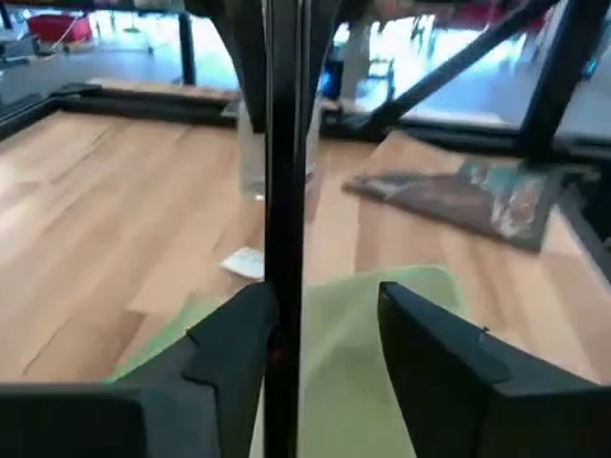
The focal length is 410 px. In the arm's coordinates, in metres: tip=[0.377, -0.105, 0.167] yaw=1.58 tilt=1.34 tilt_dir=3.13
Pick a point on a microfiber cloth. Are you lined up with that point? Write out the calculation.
Microfiber cloth: at (351, 424)
Spot straight below the gripper: below the image
Error right in the image ~ 0.039 m
Error up in the image ~ 0.060 m
Image right, in the arm's axes = (cos(yaw), sin(yaw)) = (cos(1.58), sin(1.58)) = (-0.009, 1.000)
Image up, in the arm's axes = (-sin(yaw), cos(yaw)) = (-1.000, -0.009)
Move = error right * image right + error up * image up = 0.039 * (-0.009, 1.000) + 0.060 * (-1.000, -0.009) = (-0.060, 0.038) m
New position = tip + move = (0.377, -0.105) + (-0.060, 0.038) = (0.317, -0.067) m
Distance to move = sqrt((-0.060)**2 + 0.038**2) = 0.071 m
Lined up (within 0.02 m)? 0.071 >= 0.02, so no
